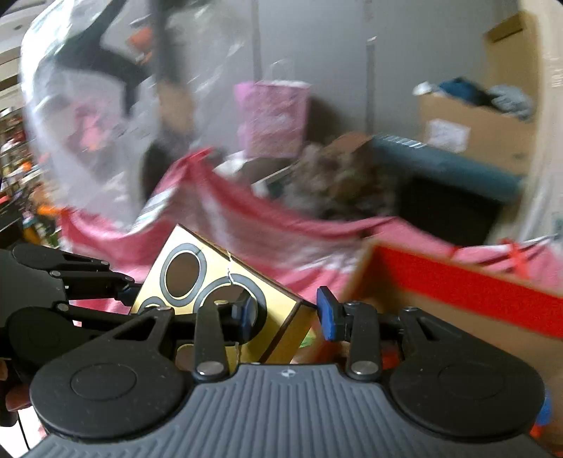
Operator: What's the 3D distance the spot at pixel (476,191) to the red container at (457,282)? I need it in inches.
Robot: roughly 11.0 in
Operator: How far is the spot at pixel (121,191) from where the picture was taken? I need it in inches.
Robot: roughly 17.1 in
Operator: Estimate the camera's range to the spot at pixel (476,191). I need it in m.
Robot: roughly 0.475 m
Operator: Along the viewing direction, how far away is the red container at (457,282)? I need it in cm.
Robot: roughly 32.2 cm
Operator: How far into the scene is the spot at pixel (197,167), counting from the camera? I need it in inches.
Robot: roughly 16.8 in
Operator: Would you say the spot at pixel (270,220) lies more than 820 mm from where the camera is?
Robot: nope
